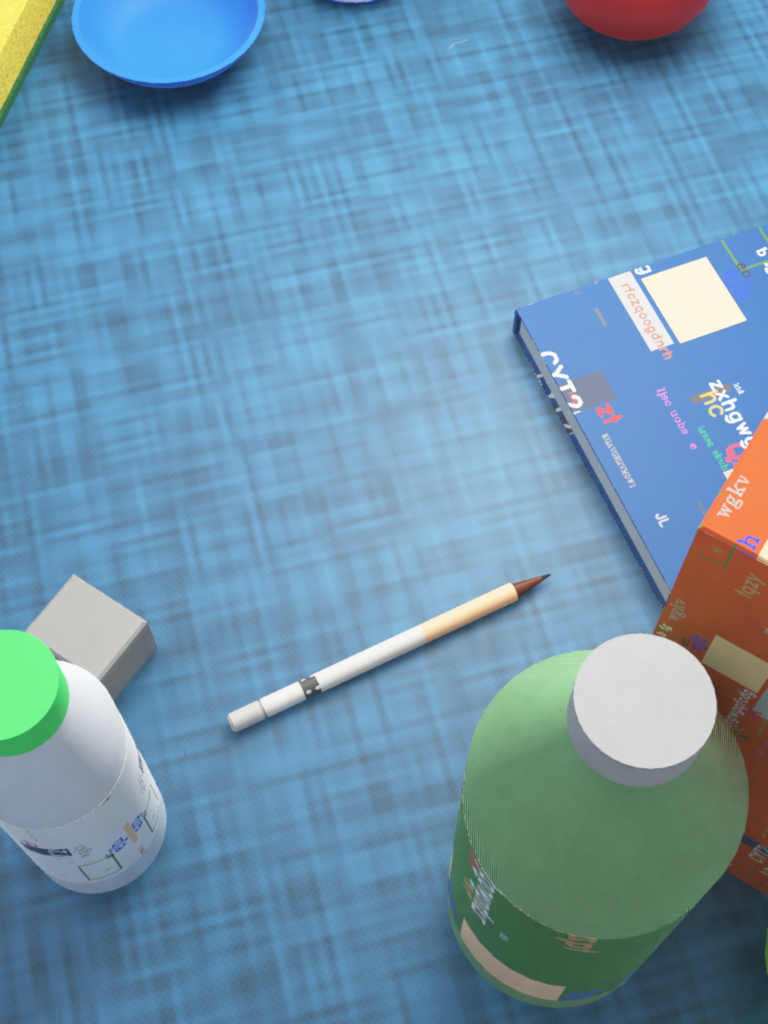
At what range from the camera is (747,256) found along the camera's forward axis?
0.561 meters

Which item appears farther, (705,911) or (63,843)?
(705,911)

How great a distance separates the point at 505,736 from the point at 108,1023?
0.632 feet

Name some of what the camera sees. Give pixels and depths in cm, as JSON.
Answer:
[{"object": "block", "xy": [94, 634], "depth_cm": 47.5}, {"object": "pen", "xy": [379, 654], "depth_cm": 49.0}]

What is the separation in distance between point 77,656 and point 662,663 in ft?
0.796

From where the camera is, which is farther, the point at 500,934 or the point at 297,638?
the point at 297,638

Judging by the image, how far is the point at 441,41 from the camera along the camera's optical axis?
0.641 m

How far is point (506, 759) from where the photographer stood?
0.327 metres

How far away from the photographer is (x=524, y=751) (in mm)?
321

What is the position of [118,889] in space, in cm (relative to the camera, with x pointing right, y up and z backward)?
(-8.9, -12.6, -45.8)

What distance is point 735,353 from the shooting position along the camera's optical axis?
0.538 meters

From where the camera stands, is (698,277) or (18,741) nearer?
(18,741)

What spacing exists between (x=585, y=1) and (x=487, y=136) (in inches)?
2.84

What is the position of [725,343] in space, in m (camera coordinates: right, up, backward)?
(0.134, 0.066, -0.541)

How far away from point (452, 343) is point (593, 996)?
0.851 ft

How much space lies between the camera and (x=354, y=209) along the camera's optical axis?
59.4 cm

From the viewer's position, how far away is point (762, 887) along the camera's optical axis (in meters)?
0.452

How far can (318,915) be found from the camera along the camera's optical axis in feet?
1.489
